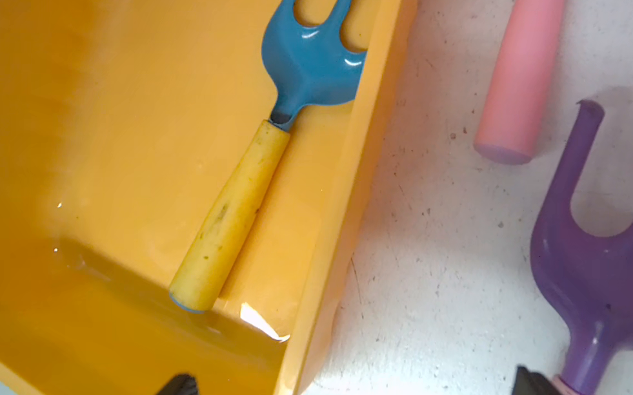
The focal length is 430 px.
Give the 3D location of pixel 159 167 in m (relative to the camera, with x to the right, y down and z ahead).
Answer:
(-0.097, -0.020, 0.287)

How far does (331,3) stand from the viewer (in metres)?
0.239

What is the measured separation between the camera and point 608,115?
178 mm

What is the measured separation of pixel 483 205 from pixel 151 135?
0.211 m

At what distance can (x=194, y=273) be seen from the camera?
0.245m

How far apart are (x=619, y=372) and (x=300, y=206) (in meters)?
0.163

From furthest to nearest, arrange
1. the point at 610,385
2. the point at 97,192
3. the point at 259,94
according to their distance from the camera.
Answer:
the point at 97,192 → the point at 259,94 → the point at 610,385

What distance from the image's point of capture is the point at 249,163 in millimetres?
241

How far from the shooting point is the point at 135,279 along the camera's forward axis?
28.9 centimetres

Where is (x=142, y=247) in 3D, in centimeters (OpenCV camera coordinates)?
(-10.6, 2.7, 28.9)

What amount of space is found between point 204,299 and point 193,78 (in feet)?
0.414

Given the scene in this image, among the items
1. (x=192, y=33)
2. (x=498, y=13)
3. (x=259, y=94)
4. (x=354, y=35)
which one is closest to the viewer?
(x=498, y=13)

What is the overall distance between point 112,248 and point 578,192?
27.4 cm

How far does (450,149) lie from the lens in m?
0.209

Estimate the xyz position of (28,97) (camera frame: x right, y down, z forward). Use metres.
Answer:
(-0.181, -0.061, 0.294)

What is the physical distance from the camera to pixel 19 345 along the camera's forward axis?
0.247 metres

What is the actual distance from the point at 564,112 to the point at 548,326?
90mm

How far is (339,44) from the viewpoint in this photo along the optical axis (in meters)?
0.228

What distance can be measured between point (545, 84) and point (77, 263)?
0.300 meters

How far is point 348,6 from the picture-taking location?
8.95 inches

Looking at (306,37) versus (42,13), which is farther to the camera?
(42,13)

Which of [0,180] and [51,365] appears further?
[0,180]
